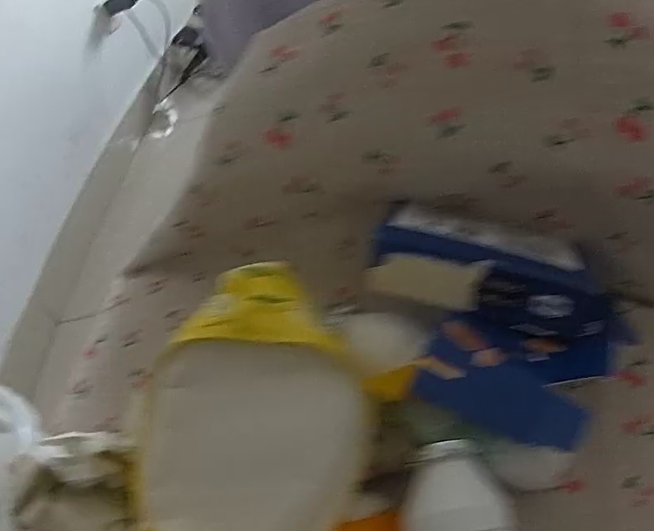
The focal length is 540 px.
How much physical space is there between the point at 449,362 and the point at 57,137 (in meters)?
0.97

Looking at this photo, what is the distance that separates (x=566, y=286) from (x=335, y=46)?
0.447 ft

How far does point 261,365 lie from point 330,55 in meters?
0.14

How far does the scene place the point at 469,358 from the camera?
18.4 cm

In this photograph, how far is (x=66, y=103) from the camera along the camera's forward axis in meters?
0.97

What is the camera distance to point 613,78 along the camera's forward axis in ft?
0.59

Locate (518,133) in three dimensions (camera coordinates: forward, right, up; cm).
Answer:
(20.2, 7.6, 5.6)

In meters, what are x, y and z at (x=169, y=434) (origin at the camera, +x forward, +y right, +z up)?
(0.157, -0.050, -0.052)

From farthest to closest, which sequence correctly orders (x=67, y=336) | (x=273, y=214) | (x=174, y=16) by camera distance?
(x=174, y=16)
(x=67, y=336)
(x=273, y=214)

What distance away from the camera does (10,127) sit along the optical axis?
79.8 centimetres

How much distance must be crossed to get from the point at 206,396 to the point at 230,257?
174 millimetres

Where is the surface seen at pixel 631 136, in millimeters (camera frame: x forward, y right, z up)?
(185, 119, 58)

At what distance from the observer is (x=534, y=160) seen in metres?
0.20

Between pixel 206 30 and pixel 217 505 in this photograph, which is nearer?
pixel 217 505

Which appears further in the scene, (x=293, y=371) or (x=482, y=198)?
(x=482, y=198)

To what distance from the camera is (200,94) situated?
1.33 meters

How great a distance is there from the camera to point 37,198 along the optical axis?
33.57 inches

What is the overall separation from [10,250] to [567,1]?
842mm

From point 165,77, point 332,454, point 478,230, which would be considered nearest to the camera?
point 332,454

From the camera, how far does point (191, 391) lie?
162mm

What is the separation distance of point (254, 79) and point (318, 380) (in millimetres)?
152

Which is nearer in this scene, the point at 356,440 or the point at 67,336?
the point at 356,440

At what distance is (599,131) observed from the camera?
189 millimetres
